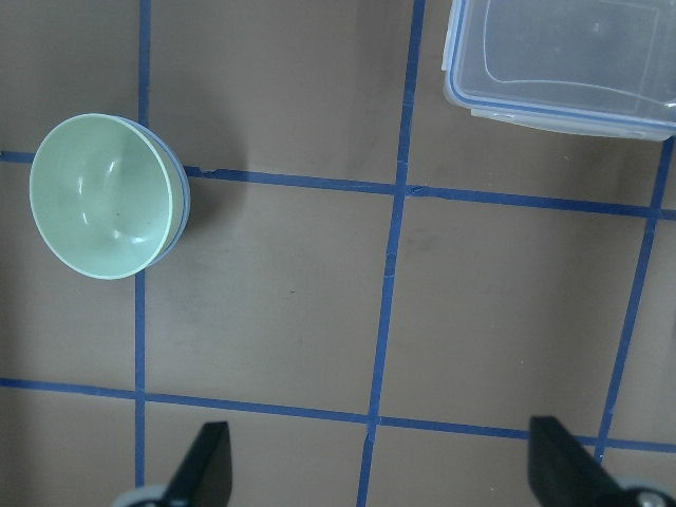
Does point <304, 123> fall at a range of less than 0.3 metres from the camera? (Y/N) N
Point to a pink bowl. No pink bowl in view, so I can't say.
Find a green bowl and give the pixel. <100, 195>
